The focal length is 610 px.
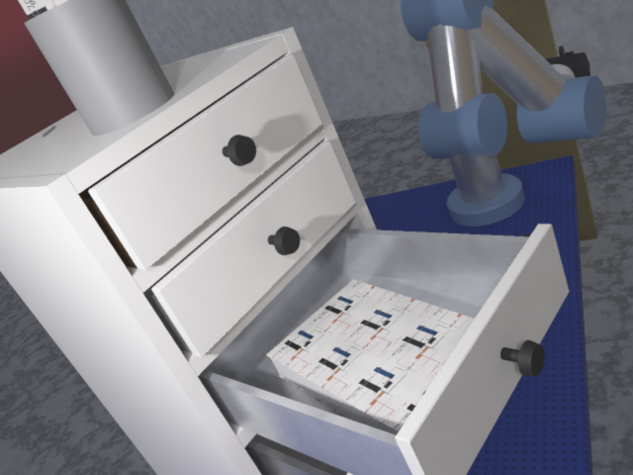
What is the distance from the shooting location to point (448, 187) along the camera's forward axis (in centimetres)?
130.3

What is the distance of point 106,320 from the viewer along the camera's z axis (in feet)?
1.817

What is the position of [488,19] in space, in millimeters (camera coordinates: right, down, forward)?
(286, -364, 1020)

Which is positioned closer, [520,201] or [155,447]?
[155,447]

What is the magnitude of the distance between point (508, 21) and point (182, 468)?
5.213ft

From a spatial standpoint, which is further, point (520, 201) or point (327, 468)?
point (520, 201)

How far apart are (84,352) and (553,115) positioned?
842 mm

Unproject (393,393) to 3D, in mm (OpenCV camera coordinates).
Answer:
(63, 128, 502)

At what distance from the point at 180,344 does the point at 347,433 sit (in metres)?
0.188

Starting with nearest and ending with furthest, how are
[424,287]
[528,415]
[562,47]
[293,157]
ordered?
[293,157]
[424,287]
[528,415]
[562,47]

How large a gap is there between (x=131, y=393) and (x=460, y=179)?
71.2 centimetres

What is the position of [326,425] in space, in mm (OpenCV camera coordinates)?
(8, 143, 465)

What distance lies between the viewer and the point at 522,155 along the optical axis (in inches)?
79.84

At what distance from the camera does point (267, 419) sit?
53.5 cm

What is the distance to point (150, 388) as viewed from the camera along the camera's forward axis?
602 mm

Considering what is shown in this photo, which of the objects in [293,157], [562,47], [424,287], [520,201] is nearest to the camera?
[293,157]

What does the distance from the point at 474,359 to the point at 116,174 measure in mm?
308

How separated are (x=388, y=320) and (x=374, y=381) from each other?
0.263 ft

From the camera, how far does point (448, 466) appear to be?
0.432 metres

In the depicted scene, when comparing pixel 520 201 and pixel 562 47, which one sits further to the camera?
pixel 562 47

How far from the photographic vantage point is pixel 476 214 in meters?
1.111

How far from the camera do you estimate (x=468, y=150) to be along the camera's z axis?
106.1cm

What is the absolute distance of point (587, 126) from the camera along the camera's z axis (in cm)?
103.8
